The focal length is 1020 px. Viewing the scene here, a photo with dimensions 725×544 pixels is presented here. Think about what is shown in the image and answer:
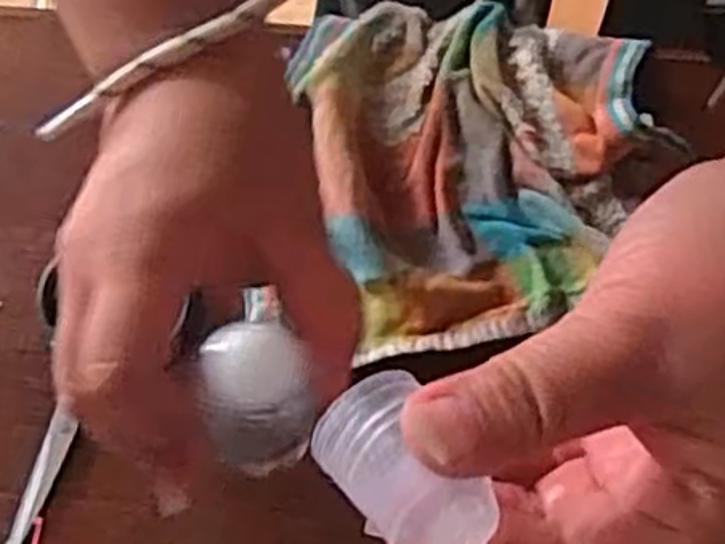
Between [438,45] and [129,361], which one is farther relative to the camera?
[438,45]

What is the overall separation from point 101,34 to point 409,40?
0.205m

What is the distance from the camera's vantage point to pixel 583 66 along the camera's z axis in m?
0.452

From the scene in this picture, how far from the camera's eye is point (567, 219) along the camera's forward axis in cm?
42.0

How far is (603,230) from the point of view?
41.8cm

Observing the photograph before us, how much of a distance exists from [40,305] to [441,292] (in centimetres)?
16.4

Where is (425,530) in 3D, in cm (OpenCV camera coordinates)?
(1.3, 5.0, 19.5)

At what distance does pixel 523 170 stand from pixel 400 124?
0.059 meters

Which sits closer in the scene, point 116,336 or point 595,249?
point 116,336

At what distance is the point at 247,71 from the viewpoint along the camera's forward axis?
0.275 meters

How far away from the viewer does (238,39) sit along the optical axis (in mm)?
277

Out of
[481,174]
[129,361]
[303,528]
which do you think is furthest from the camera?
[481,174]

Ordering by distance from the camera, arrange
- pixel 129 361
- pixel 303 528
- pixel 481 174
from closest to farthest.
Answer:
pixel 129 361
pixel 303 528
pixel 481 174

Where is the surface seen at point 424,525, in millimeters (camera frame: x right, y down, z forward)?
(12, 49, 195)

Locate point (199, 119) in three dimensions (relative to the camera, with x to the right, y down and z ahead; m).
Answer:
(-0.042, -0.039, 0.269)

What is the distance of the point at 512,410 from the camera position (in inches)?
7.49

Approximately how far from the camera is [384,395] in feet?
0.671

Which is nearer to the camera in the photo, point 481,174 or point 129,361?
point 129,361

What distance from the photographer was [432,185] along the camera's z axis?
433mm

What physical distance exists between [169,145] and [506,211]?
0.194m

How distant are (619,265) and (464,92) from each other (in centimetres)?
25.4

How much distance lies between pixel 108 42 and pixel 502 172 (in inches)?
7.65

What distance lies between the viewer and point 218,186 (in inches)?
10.28
